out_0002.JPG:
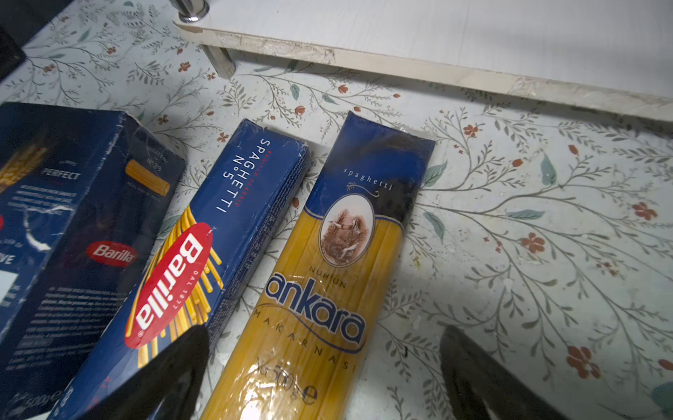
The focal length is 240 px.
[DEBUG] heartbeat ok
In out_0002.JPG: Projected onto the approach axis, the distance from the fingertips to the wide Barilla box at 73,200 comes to 8.1cm.
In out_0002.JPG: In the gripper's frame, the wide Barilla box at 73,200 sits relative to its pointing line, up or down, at 2.0cm up.
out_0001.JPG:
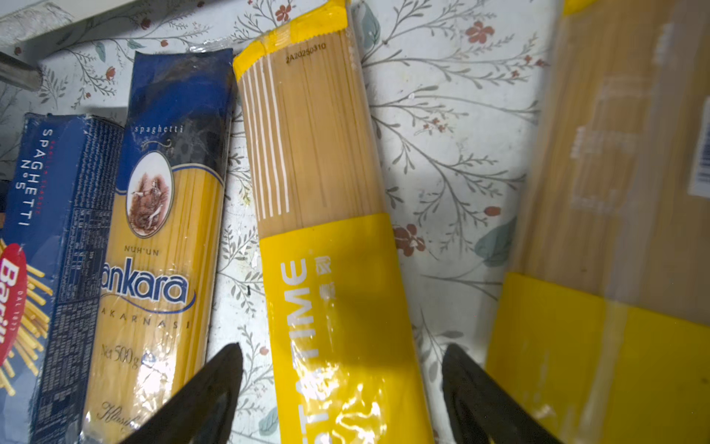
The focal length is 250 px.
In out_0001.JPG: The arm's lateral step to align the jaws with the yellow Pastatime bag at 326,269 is 0.7cm left.
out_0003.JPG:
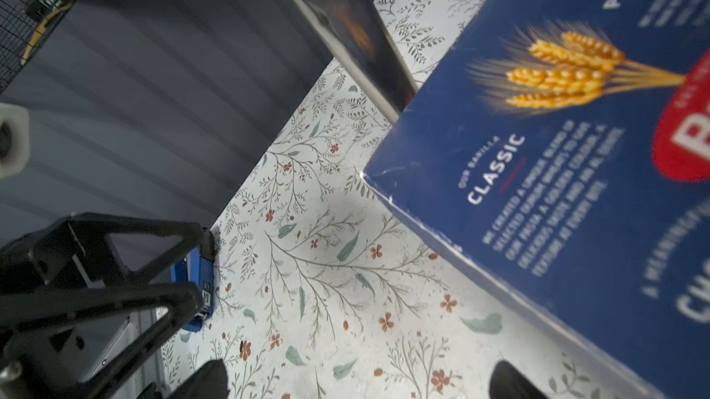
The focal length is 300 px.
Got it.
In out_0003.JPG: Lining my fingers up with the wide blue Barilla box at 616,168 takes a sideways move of 7.1cm right.
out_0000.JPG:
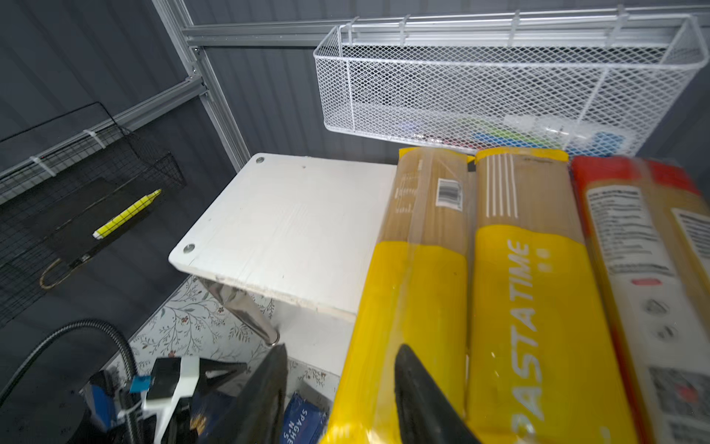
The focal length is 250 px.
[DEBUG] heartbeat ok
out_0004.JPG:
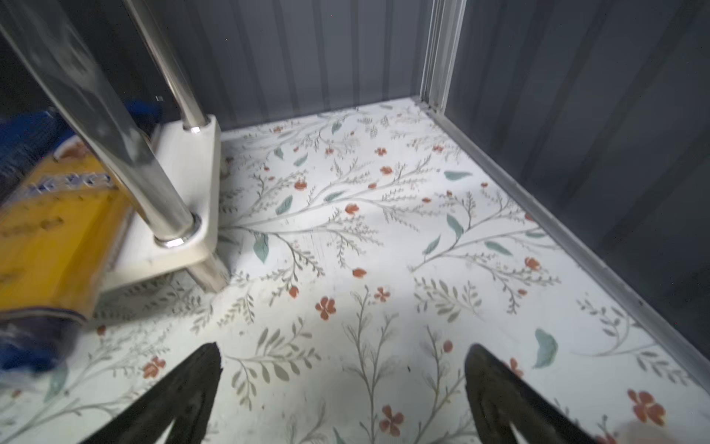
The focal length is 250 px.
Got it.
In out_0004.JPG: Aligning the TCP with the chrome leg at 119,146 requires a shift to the left.
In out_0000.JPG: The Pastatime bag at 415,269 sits 19.8cm from the camera.
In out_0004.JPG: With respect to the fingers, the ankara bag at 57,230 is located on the left.
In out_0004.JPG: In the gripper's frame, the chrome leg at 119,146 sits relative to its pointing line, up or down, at 6.1cm up.
